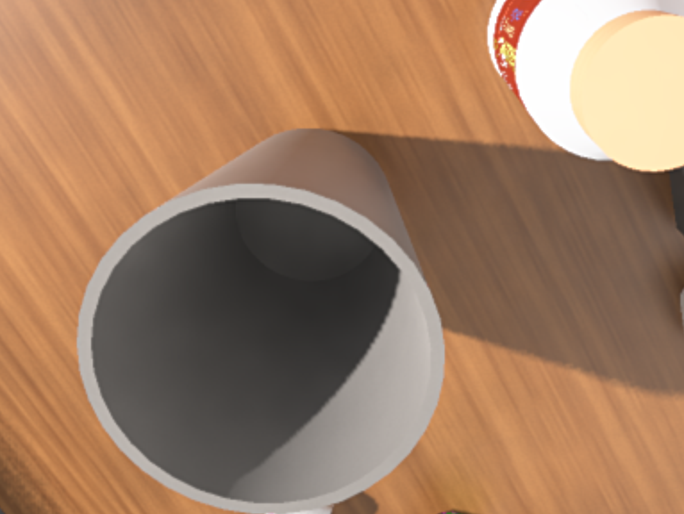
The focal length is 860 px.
Q1. Of the two, the bottle at [613, 65] and the spot at [79, 232], which is closest to the camera?
A1. The bottle at [613, 65]

Q2. Of the two, the spot at [181, 448] and the cup at [266, 331], which is closest to the camera?
A2. The spot at [181, 448]

Q3. Of the two, the spot at [463, 500] and the spot at [320, 207], which is closest to the camera?
A3. The spot at [320, 207]

Q4. please estimate depth for the spot at [615, 439]
Report lengths in cm.
A4. 31.5 centimetres

